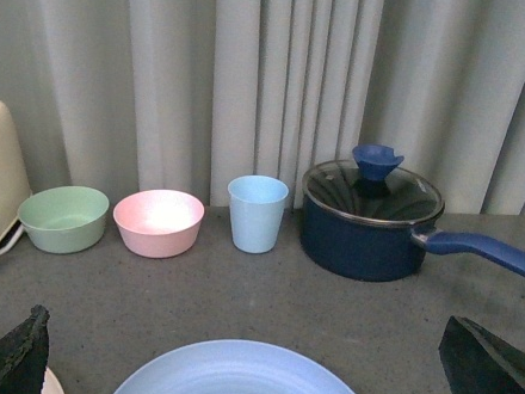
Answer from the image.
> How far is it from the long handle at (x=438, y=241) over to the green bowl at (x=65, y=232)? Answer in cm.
43.0 centimetres
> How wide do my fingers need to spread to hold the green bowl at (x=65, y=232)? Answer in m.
0.109 metres
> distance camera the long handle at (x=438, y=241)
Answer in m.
0.509 metres
